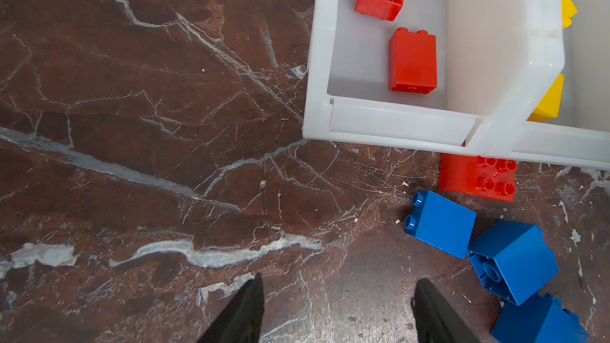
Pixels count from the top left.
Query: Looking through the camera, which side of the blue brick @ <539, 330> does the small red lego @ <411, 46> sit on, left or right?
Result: left
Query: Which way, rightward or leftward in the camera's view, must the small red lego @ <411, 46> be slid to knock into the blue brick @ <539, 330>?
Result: rightward
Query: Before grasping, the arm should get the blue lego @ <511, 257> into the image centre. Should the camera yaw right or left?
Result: right
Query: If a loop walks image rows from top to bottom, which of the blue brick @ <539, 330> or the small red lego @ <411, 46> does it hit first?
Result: the small red lego
